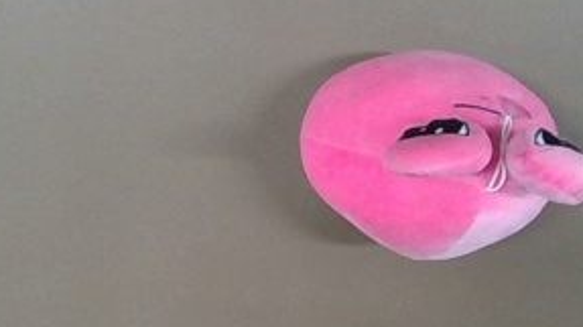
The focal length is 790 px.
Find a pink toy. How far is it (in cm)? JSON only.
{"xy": [429, 147], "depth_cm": 45.4}
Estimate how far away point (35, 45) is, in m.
0.63
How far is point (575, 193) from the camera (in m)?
0.46
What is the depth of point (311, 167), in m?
0.57
